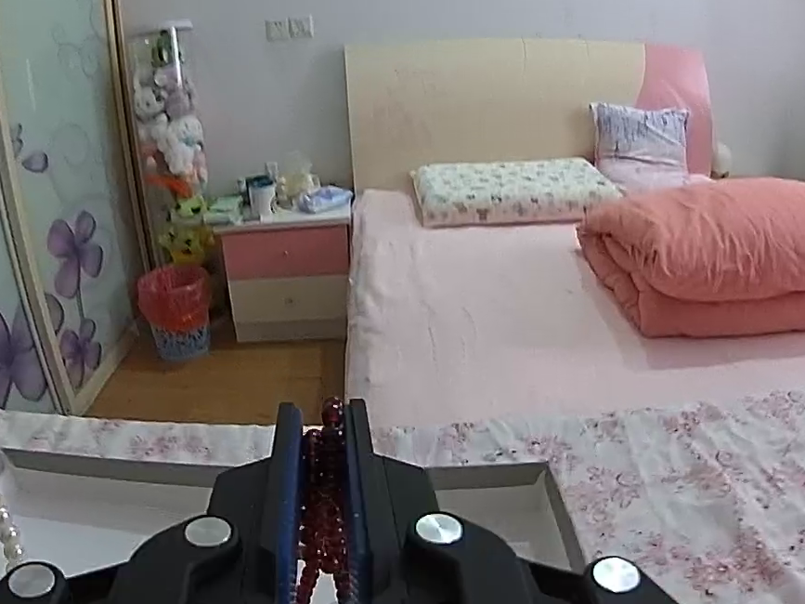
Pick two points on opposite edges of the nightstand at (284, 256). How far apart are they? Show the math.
Real size ≈ 46.4 cm
Opposite edges: (282, 210), (288, 339)
Size in the image = √((288 − 282)² + (339 − 210)²) = 129 px
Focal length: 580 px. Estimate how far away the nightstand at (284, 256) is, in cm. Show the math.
Distance from the camera = focal length × real size / size in the image = 580 × 46.4 / 129 = 208.6 cm
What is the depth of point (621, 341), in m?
1.014
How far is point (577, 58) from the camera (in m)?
1.902
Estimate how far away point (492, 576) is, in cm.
6.5
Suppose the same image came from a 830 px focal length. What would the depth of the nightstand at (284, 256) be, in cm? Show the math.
Distance from the camera = focal length × real size / size in the image = 830 × 46.4 / 129 = 298.5 cm
